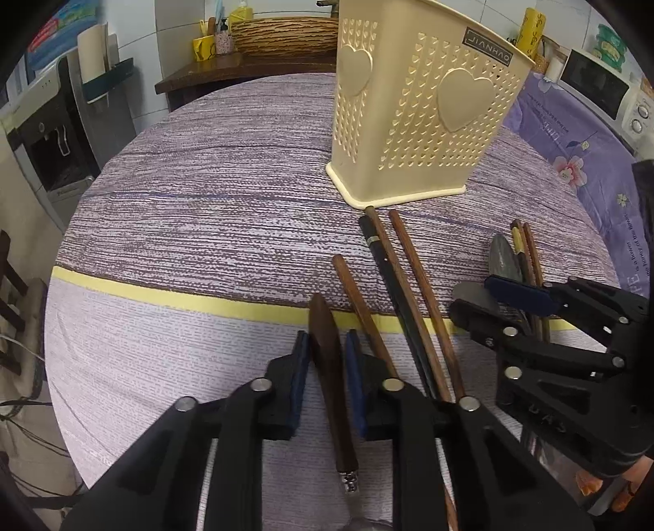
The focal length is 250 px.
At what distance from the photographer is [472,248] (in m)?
0.175

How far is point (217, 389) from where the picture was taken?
0.361ft

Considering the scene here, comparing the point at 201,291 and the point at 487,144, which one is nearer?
the point at 201,291

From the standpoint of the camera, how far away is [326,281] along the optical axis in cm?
14.8

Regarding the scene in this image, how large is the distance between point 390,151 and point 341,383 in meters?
0.140

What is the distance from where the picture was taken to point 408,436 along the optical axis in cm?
5.6

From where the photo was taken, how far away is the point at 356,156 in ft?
0.498

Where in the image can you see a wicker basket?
(285, 34)

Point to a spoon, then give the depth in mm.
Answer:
(331, 380), 113 mm

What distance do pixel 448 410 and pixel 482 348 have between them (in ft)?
0.283

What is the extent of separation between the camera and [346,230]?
6.74 inches

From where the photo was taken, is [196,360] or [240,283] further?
[240,283]

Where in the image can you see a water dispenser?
[53, 135]

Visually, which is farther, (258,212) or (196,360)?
(258,212)

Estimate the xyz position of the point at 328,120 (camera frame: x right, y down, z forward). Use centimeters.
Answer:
(0.1, -18.5, 26.1)

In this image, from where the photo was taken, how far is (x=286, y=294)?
0.142 meters

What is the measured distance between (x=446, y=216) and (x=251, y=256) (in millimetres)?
157

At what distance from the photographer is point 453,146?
15.4cm

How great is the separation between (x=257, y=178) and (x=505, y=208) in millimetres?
250

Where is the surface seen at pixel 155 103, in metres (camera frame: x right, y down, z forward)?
(-0.568, -0.564, 0.535)

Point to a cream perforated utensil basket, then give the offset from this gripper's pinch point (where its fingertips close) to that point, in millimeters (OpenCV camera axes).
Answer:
[416, 122], offset (55, -128, -3)

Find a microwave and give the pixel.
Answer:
[604, 90]
